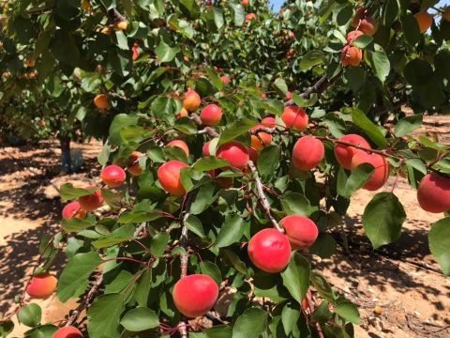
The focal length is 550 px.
Can you tell how far the fruit-laden branch seen at column 263, row 196 is from the camera?
~0.744 m

Which one is closer to the lens, the ripe apricot seen at column 269, row 250 or point column 271, row 151, in this image?
The ripe apricot seen at column 269, row 250

Tell me how far into the scene the green leaf seen at column 383, row 219 sits, measured from the camera.
~0.703 m

What depth would a depth sensor at the camera report for point column 430, row 61?
~1.051 m

From the green leaf seen at column 383, row 219, how far is the fruit-laden branch seen at column 263, row 196?
~0.158 m

